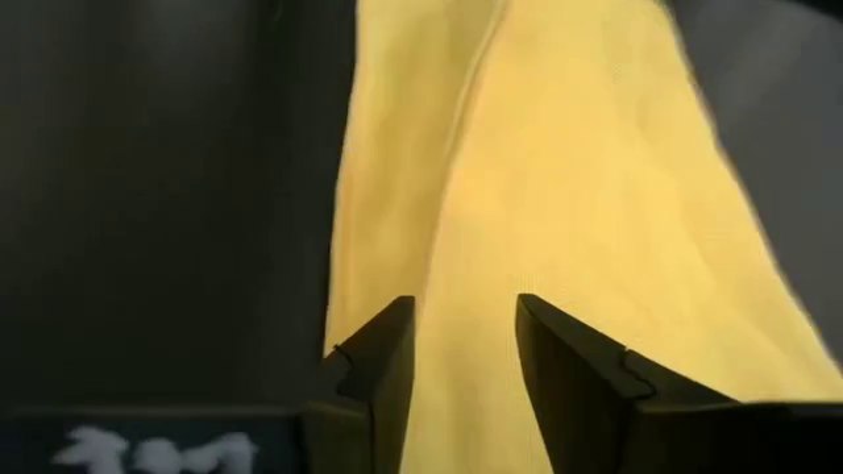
1. Lateral offset direction of the yellow cloth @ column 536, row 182 relative to the TCP: left or right? Tell me briefly.
The yellow cloth lies to the gripper's right.
2. Find how much the yellow cloth is above or below the end effector axis, per the wrist camera. In centimeters, please. Answer in a sentence.
To line the gripper up with the yellow cloth in its own frame, it must move 1.3 cm up.
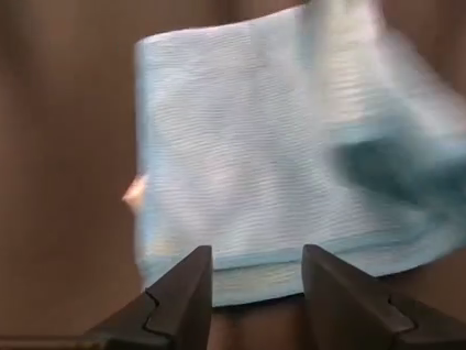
3. Lateral offset direction of the light blue microfiber towel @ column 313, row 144 relative to the TCP: left or right? Answer in a sentence.
The light blue microfiber towel lies to the gripper's right.
4. Find how much the light blue microfiber towel is above or below the end effector axis, per the wrist camera. In centimeters, please. Answer in a sentence.
To line the gripper up with the light blue microfiber towel in its own frame, it must move 2.6 cm up.
